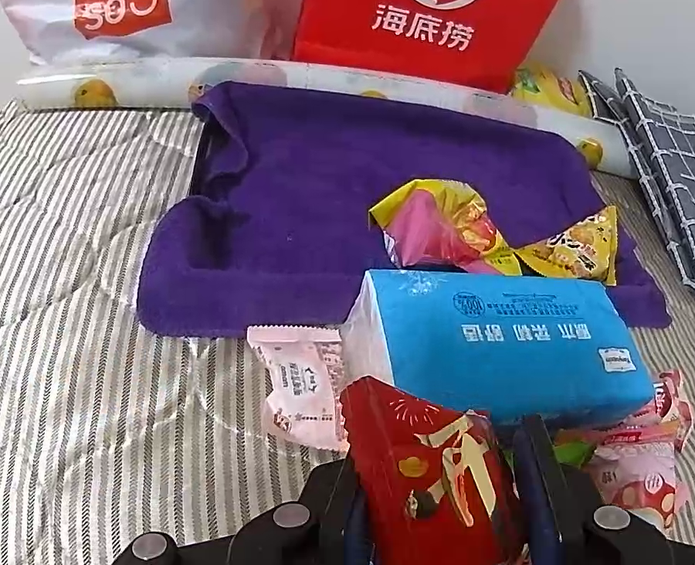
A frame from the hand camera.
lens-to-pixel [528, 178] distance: 42 centimetres.
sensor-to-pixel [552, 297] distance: 24 centimetres.
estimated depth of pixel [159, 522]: 19 centimetres.
